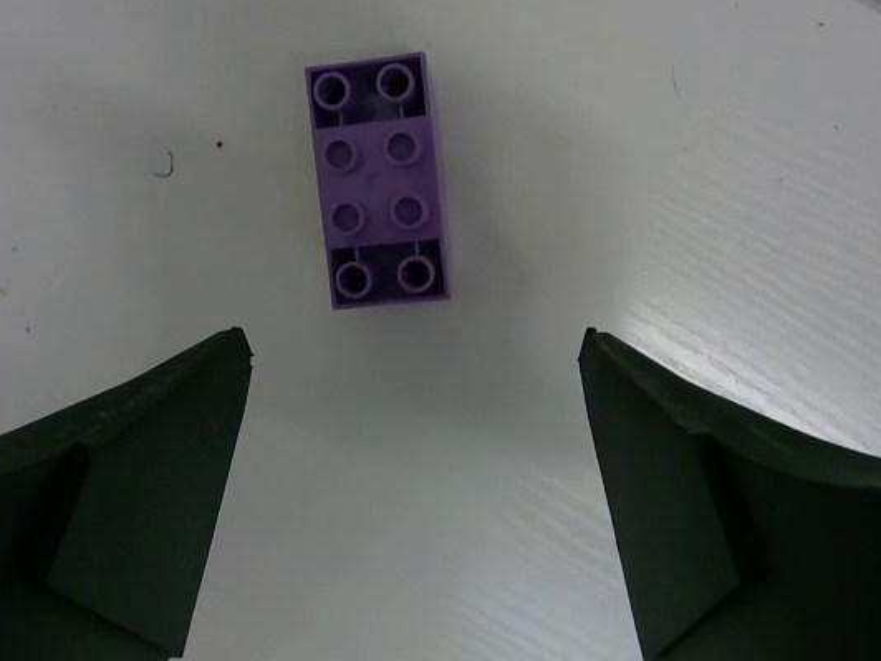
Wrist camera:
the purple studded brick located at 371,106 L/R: Left
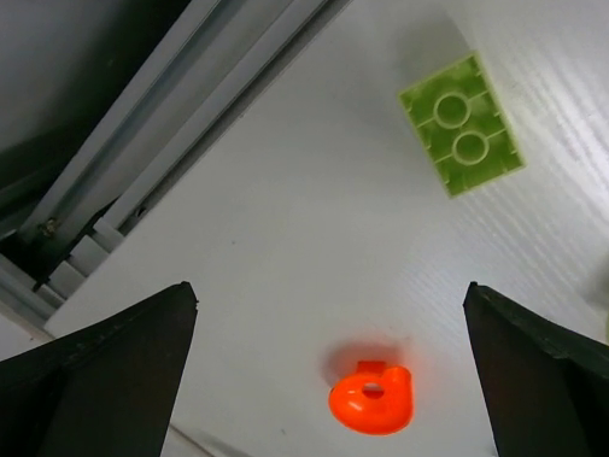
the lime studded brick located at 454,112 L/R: Right
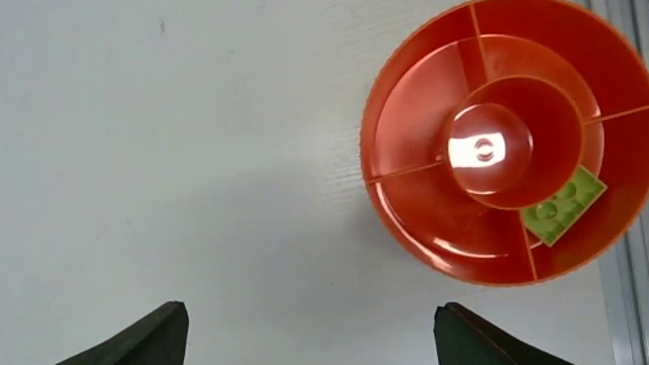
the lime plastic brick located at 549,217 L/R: Right
